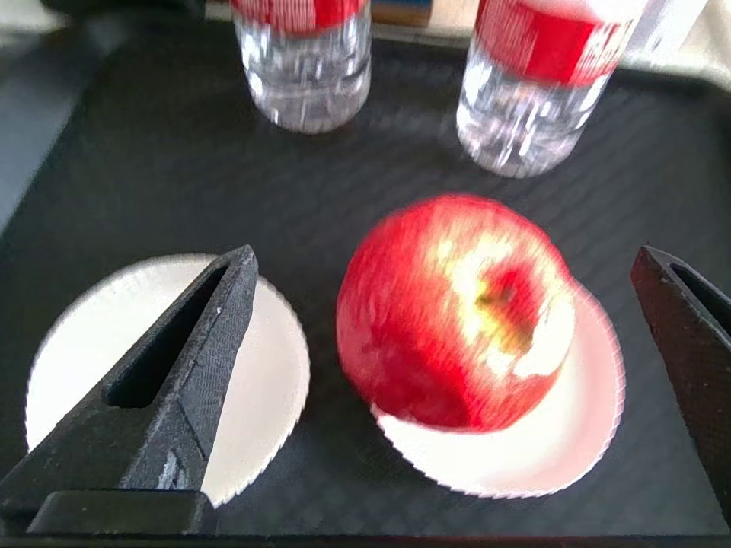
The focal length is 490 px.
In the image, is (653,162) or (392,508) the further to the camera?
(653,162)

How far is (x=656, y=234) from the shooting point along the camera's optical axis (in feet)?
0.78

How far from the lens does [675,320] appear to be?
0.10 metres

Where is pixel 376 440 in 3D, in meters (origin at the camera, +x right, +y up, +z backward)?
(0.005, -0.067, -0.196)

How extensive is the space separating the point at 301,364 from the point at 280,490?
0.156ft

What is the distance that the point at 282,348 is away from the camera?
0.21 metres

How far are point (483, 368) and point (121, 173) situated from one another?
0.721 feet

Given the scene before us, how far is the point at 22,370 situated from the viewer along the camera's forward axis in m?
0.22

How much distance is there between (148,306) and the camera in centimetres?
22.1

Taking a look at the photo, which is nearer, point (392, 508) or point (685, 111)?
point (392, 508)

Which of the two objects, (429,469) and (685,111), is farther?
(685,111)

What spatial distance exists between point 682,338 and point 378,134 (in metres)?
0.20

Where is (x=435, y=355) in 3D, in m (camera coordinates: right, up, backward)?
(0.019, -0.022, -0.132)

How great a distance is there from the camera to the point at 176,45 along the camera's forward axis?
0.31 metres

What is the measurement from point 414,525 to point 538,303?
0.330 feet

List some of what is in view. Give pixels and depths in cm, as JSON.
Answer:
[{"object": "red apple", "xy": [454, 312], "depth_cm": 13.3}]

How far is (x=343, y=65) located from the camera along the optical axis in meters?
0.25

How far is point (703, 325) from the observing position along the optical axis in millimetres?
87
